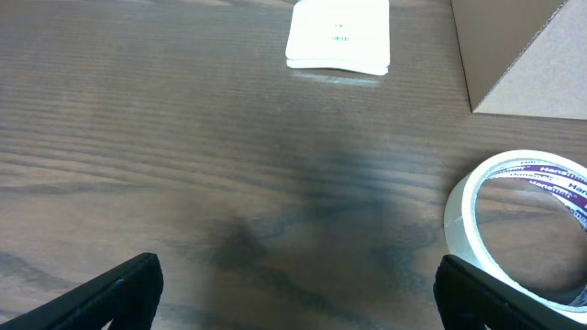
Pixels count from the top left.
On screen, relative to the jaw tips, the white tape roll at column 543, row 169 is higher.
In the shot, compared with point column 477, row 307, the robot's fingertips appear higher.
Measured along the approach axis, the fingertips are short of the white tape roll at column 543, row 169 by 0.085 m.
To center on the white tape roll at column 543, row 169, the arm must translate right.
